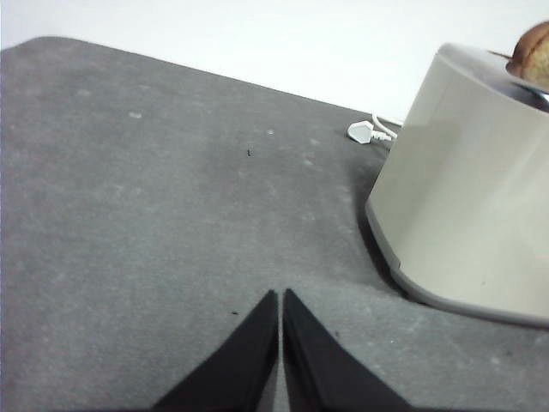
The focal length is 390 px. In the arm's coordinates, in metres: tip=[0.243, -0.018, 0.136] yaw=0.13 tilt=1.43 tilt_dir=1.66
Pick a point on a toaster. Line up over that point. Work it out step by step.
Toaster: at (467, 190)
Going straight down, the gripper lands: below the picture
Error right in the picture ~ 0.132 m
Error up in the picture ~ 0.144 m
Picture right, in the arm's axes = (cos(yaw), sin(yaw)) = (cos(0.13), sin(0.13)) = (0.992, 0.130)
Picture up, in the arm's axes = (-sin(yaw), cos(yaw)) = (-0.130, 0.992)
Move = error right * picture right + error up * picture up = 0.132 * (0.992, 0.130) + 0.144 * (-0.130, 0.992) = (0.112, 0.160) m
Goal = tip + move = (0.243, -0.018) + (0.112, 0.160) = (0.355, 0.142) m
Distance to move = sqrt(0.112**2 + 0.160**2) = 0.195 m
Already lined up (within 0.02 m)? 0.195 >= 0.02, so no
